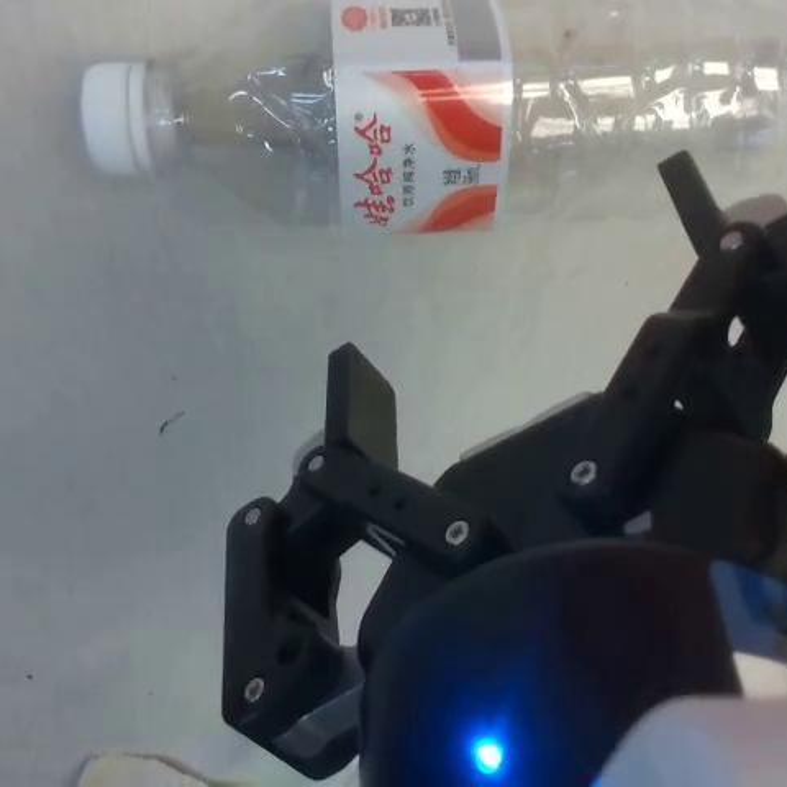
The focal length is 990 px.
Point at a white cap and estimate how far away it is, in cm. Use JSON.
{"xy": [113, 86], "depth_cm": 28.5}
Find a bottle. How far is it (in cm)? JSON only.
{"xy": [397, 115], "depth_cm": 27.2}
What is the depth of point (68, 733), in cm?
59.2
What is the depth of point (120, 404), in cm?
41.9
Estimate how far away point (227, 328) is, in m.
0.394
